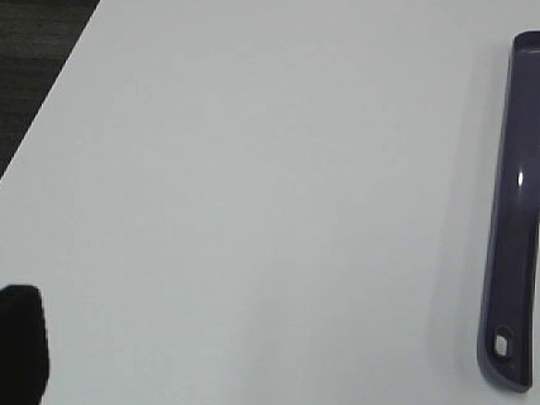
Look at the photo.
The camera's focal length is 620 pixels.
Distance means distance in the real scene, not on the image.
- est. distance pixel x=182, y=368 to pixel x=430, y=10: 40.2 centimetres
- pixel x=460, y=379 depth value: 36.7 centimetres
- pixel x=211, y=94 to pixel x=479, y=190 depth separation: 7.3 centimetres
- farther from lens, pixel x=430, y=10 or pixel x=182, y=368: Pixel x=430, y=10
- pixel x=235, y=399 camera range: 36.7 centimetres
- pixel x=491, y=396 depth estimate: 36.0 centimetres
